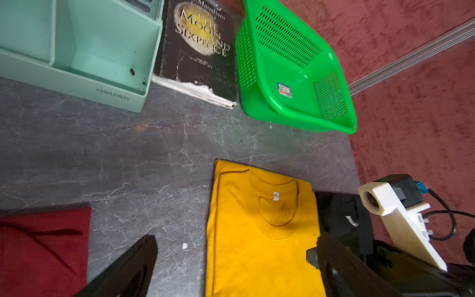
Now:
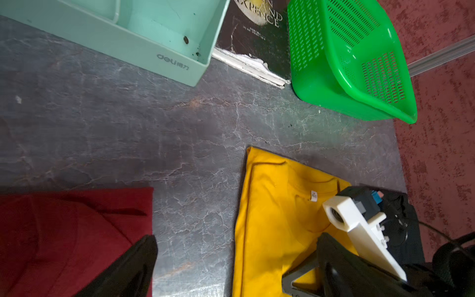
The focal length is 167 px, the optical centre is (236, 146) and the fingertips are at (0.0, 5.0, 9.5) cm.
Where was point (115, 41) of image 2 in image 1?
[53, 80]
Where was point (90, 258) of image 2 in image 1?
[17, 279]
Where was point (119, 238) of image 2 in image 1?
[50, 258]
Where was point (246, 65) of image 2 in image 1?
[193, 91]
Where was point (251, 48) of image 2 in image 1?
[197, 76]
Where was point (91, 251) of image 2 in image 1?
[19, 272]
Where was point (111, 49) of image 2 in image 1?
[51, 85]
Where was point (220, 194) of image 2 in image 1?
[164, 209]
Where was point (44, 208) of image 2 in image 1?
out of view
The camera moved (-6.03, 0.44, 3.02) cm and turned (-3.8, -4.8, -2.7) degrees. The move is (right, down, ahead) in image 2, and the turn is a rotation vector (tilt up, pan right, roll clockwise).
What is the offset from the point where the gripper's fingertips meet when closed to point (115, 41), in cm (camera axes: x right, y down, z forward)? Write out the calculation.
Same point in image 1: (53, 80)
Lens distortion: small
Without the rotation = (53, 80) rotated by (3.8, 4.8, 2.7) degrees = (80, 65)
Shift in x = 80 - 115 = -35 px
Pixels from centre = 80 - 236 = -156 px
Depth = (focal length × move right - pixels from centre × move ahead) / shift = (167 × (-6.03) - (-156) × 3.02) / (-35) = (-1007.01 - (-471.12)) / (-35) = -535.89 / (-35) = 15.3 cm
Right of the camera ≈ -11.1 cm
Down from the camera ≈ -9.0 cm
From the fingertips = (right, down, depth) - fingertips = (-11.1, -9.0, 15.3) - (0.0, 5.0, 9.5) = (-11.1, -14.0, 5.8) cm
Between the fingers? no
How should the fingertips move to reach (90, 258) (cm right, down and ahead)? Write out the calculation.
Same point in image 1: (17, 279)
Lens distortion: small
Without the rotation = (17, 279) rotated by (3.8, 4.8, 2.7) degrees = (55, 242)
Shift in x = 55 - 90 = -35 px
Pixels from centre = 55 - 236 = -181 px
Depth = (focal length × move right - pixels from centre × move ahead) / shift = (167 × (-6.03) - (-181) × 3.02) / (-35) = (-1007.01 - (-546.62)) / (-35) = -460.39 / (-35) = 13.2 cm
Right of the camera ≈ -11.5 cm
Down from the camera ≈ 8.3 cm
From the fingertips = (right, down, depth) - fingertips = (-11.5, 8.3, 13.2) - (0.0, 5.0, 9.5) = (-11.5, 3.3, 3.7) cm
Between the fingers? no
